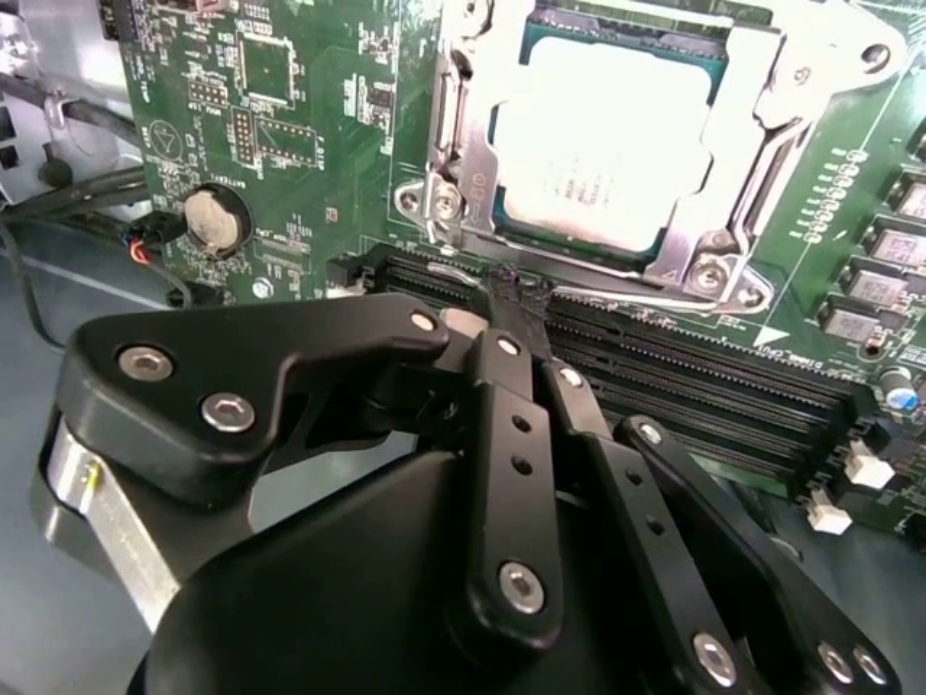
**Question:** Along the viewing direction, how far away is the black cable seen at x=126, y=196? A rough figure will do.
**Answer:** 21 cm

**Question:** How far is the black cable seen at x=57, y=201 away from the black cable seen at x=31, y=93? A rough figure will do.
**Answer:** 4 cm

